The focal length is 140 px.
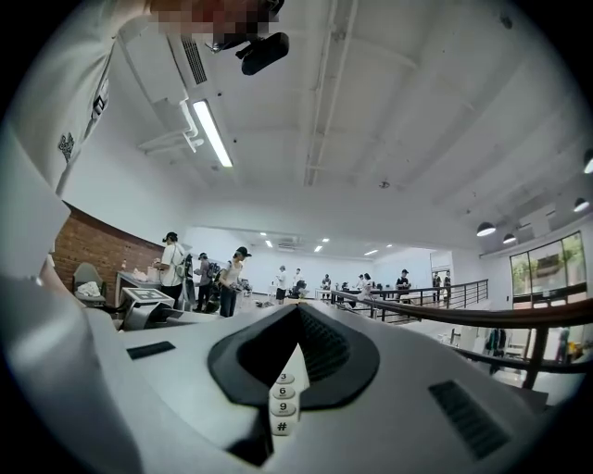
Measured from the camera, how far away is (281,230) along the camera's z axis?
310.1cm

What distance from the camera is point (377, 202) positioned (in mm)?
3378

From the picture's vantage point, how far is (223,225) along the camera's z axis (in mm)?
3046

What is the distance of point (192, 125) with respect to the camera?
49.78 inches

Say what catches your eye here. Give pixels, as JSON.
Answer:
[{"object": "small black rectangular inset", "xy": [147, 349]}]

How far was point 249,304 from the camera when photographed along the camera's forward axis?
4.898 m

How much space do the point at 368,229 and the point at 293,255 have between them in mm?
3243

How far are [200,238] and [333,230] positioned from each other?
3.634 meters

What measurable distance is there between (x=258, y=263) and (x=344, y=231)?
374.7 cm

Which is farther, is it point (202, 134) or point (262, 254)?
point (262, 254)

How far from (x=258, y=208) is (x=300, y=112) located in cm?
218.3

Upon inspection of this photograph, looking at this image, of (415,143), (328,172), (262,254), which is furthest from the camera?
(262,254)

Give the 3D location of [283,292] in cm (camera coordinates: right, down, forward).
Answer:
(-54.9, 203.8, 479.7)

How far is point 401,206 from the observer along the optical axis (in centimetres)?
337.4

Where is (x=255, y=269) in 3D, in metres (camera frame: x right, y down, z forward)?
(-1.759, 1.373, 5.350)

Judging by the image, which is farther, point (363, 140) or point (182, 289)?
point (363, 140)

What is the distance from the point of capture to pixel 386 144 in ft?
7.084

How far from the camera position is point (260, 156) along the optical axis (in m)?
2.699
